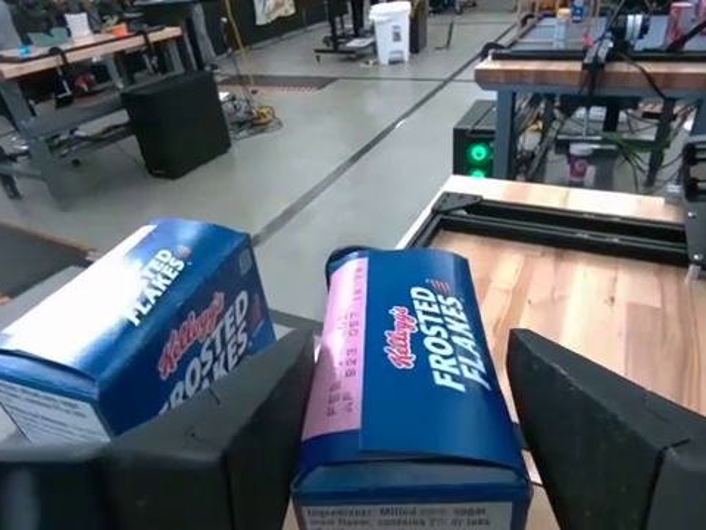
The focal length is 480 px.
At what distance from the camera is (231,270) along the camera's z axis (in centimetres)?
15.6

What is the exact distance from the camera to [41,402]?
11.8 centimetres

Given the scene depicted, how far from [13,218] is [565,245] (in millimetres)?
3449

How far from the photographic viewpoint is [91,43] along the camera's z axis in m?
2.999

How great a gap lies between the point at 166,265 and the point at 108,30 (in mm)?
3946

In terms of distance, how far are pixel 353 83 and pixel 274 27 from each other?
2059mm

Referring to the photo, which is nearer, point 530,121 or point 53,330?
point 53,330

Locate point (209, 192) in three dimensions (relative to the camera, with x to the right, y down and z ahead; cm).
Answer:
(-92.5, -47.0, 313.4)

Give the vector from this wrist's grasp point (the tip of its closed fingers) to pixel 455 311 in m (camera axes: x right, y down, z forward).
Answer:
(0.008, -0.009, -0.002)

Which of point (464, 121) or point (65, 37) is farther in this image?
point (65, 37)

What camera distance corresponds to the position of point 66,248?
2677mm

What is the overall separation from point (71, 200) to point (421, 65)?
4.068 meters

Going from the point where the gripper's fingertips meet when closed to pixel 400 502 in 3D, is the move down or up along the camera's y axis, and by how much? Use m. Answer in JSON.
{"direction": "down", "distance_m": 0.019}

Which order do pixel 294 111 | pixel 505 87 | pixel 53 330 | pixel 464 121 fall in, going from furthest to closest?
pixel 294 111, pixel 464 121, pixel 505 87, pixel 53 330

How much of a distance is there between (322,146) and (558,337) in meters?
3.355

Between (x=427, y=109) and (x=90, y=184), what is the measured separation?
108.12 inches

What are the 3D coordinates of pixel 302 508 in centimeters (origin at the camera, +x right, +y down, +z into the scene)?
(-0.9, 4.2, 8.1)

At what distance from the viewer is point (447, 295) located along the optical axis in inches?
4.37

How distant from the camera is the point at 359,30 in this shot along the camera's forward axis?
6.349 meters

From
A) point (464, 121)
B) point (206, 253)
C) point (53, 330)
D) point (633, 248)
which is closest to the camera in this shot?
point (53, 330)

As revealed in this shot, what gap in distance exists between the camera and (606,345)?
459mm

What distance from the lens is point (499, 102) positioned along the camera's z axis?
156.9 centimetres

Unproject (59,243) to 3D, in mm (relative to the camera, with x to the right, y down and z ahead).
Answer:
(-1637, -118, 2719)

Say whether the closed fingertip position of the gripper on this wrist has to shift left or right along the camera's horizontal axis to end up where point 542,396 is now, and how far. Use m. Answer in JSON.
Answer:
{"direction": "right", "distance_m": 0.021}

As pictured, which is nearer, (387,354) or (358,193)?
(387,354)

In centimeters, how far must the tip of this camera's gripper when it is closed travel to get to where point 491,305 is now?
44.4

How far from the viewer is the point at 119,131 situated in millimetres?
3535
